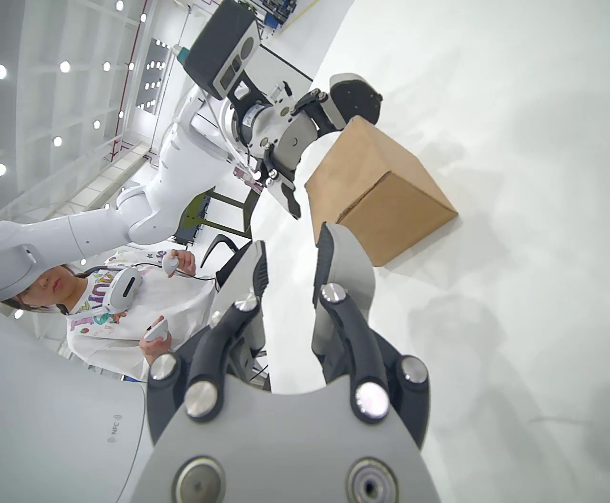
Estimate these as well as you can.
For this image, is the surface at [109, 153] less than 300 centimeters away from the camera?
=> No
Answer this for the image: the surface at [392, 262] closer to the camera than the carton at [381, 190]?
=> No
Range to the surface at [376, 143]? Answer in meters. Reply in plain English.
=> Looking through the camera, the surface at [376, 143] is about 0.161 meters away.
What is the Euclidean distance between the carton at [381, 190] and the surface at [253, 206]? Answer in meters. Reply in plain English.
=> The carton at [381, 190] and the surface at [253, 206] are 1.162 meters apart.
